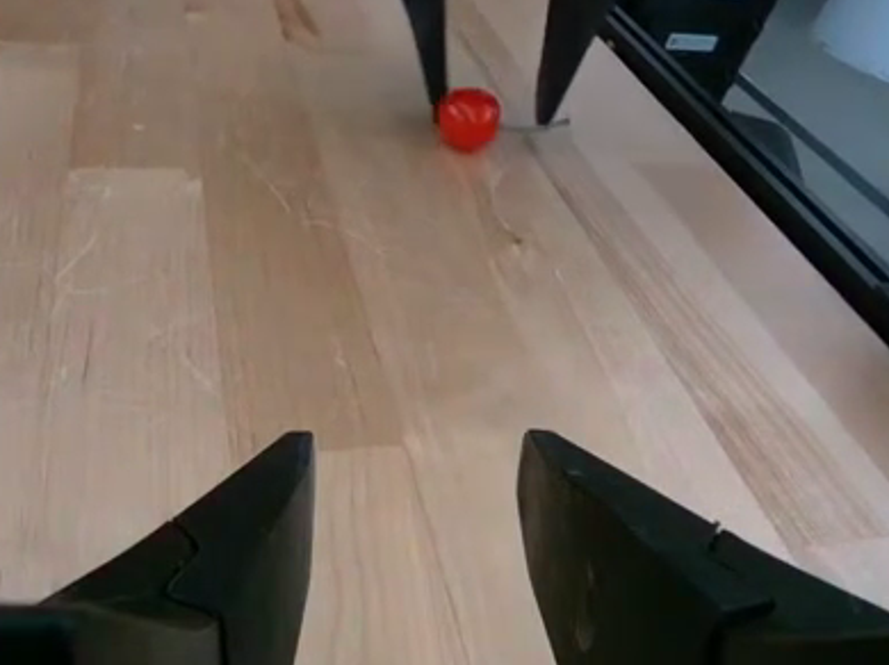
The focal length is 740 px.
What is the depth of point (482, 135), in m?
0.307
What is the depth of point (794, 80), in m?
2.424
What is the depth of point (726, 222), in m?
0.302
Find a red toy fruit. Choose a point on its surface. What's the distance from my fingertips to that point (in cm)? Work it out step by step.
Where the fingertips would meet: at (405, 469), depth: about 11.0 cm
Red toy fruit: at (470, 112), depth: about 30.2 cm
Ahead = object depth - fingertip depth = 30.2 - 11.0 = 19.2 cm
Right of the fingertips: about 4.5 cm
Down from the fingertips: about -11.3 cm
Straight-line distance = sqrt(ahead^2 + right^2 + down^2) = sqrt(19.2^2 + 4.5^2 + (-11.3)^2) = 22.7 cm
